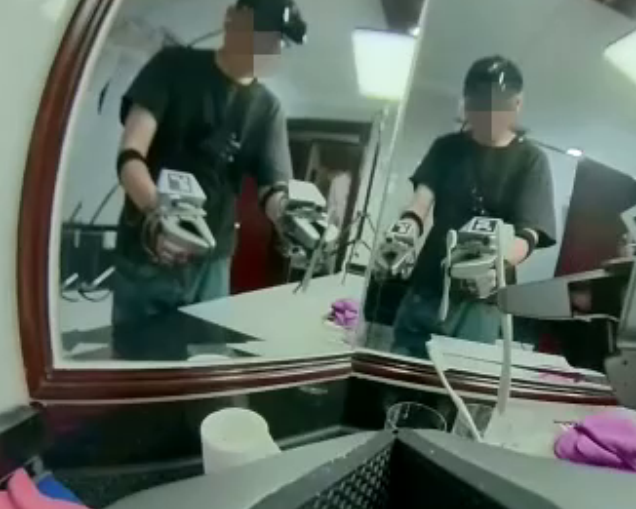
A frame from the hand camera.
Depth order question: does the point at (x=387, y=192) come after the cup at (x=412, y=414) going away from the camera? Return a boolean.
true
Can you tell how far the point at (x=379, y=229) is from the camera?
40.5 cm
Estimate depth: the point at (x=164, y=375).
29.4 cm
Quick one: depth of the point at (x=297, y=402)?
37.6 cm
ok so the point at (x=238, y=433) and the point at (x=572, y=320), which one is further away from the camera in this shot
the point at (x=238, y=433)
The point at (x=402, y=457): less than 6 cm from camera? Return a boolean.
false
